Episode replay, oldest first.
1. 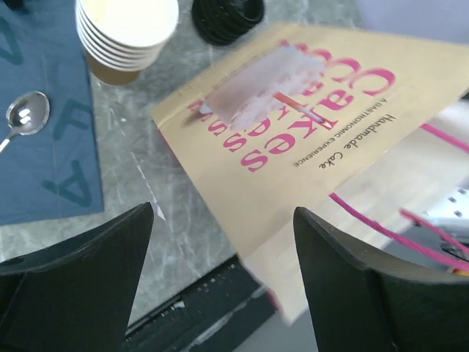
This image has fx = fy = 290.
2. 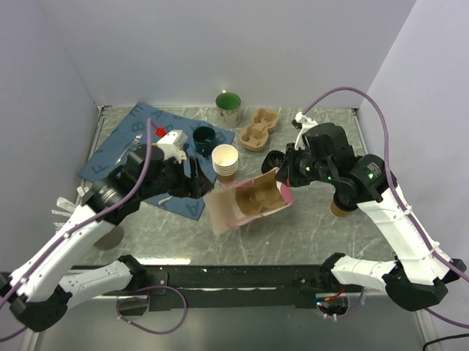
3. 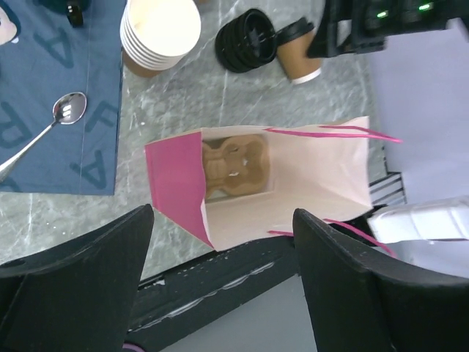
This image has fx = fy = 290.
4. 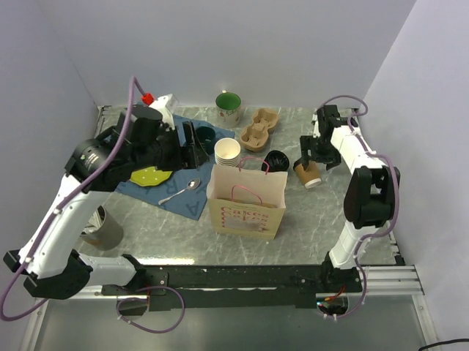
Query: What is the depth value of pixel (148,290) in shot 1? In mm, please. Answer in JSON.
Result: {"answer_mm": 396}
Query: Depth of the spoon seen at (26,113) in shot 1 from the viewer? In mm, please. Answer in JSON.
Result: {"answer_mm": 333}
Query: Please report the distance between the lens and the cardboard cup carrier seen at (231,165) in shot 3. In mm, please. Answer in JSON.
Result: {"answer_mm": 550}
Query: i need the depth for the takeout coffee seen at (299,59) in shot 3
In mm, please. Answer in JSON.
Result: {"answer_mm": 550}
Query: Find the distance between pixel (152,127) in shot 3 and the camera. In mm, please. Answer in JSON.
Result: {"answer_mm": 487}
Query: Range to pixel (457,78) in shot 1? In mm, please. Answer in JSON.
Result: {"answer_mm": 186}
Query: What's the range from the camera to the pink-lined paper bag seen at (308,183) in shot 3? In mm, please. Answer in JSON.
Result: {"answer_mm": 436}
